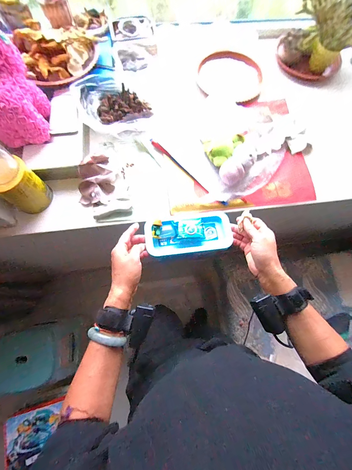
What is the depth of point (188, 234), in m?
0.433
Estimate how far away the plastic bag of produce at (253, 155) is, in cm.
63.2
